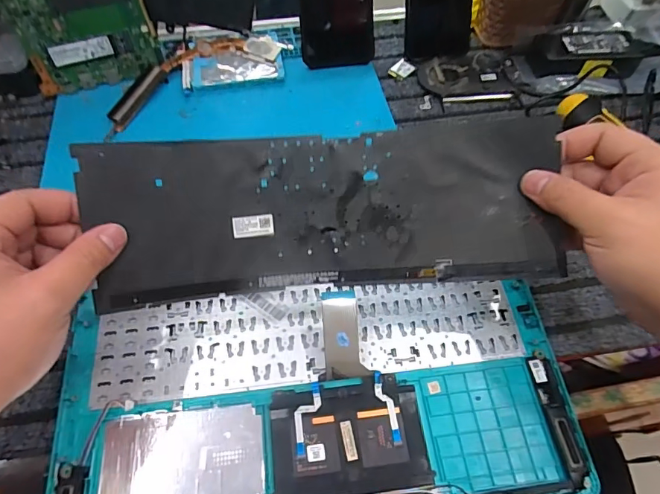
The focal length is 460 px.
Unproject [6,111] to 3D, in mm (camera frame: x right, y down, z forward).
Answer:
(-344, -144, 484)

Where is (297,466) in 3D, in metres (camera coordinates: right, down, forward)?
(-0.022, 0.148, 0.307)

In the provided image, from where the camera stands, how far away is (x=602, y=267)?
27.0cm

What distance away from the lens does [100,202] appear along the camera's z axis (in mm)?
286

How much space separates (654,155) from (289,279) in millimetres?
246

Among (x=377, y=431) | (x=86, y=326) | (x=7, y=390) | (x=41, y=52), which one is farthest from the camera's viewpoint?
(x=41, y=52)

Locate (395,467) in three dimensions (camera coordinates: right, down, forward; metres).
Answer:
(0.044, 0.148, 0.306)

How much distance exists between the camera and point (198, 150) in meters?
0.307

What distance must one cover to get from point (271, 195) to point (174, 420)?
0.173 meters

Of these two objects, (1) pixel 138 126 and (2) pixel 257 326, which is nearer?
(2) pixel 257 326

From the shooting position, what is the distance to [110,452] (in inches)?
12.19

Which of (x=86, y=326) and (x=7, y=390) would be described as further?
(x=86, y=326)

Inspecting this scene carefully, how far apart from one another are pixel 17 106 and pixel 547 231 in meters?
0.529

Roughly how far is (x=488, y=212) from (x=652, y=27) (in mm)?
450

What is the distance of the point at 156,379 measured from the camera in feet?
1.099

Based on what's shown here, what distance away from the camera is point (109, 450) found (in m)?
0.310

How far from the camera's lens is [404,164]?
1.059ft

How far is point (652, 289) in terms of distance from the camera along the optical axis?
0.253 m

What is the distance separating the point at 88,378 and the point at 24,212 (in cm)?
14.0

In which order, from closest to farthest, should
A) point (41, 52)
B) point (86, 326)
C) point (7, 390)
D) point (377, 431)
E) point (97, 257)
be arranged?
point (7, 390), point (97, 257), point (377, 431), point (86, 326), point (41, 52)

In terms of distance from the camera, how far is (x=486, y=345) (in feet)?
1.144

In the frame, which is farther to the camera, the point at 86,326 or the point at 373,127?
the point at 373,127

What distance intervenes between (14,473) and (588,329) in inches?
20.39
